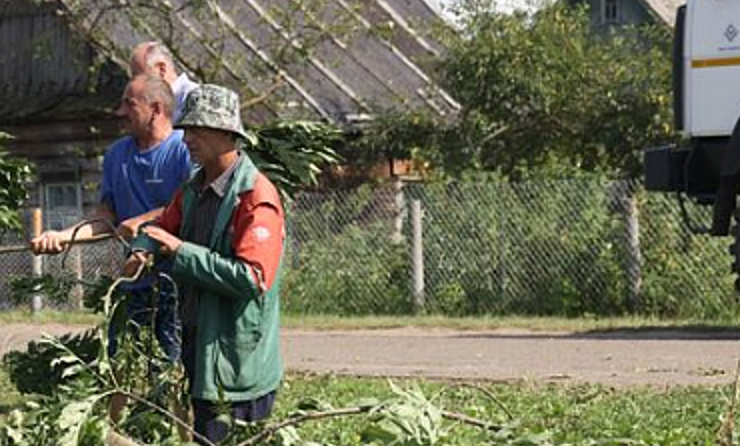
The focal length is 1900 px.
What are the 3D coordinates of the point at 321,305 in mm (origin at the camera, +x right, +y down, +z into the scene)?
(-576, 964, 22302)

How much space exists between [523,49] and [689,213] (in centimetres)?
724

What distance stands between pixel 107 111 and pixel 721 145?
15.5 meters

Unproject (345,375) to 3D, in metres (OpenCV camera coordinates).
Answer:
(-0.16, 1.00, 12.51)

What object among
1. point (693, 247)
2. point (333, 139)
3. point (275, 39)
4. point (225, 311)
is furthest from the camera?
point (275, 39)

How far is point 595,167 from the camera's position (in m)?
26.4

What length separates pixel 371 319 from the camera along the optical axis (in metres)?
20.6

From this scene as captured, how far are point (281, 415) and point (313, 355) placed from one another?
9175 mm

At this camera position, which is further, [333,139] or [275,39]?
[275,39]

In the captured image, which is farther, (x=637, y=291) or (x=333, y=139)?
(x=637, y=291)

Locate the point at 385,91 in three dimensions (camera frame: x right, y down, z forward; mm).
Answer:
(244, -2187, 31581)

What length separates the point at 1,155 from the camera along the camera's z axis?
6.54 meters

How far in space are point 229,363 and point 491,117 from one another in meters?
20.9

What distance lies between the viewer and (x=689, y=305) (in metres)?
19.2

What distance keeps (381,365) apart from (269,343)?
7388 millimetres

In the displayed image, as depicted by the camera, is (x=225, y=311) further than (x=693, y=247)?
No

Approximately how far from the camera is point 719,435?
5.51 meters

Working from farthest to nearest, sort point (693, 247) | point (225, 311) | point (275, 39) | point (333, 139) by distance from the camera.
point (275, 39)
point (693, 247)
point (333, 139)
point (225, 311)

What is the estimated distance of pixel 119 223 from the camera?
7440 millimetres

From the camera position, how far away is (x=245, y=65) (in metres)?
27.3

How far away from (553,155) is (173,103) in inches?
753

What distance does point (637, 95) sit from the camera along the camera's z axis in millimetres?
25999

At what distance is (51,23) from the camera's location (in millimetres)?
31514
